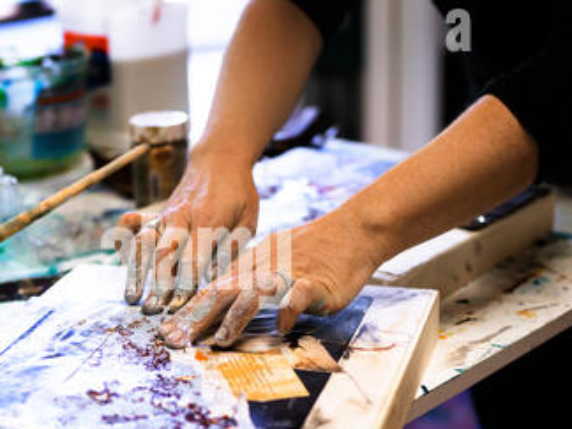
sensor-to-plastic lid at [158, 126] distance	1.21 m
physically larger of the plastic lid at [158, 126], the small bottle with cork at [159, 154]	the small bottle with cork
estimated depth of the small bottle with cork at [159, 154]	1.22 m
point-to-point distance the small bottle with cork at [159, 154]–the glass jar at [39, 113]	0.15 m
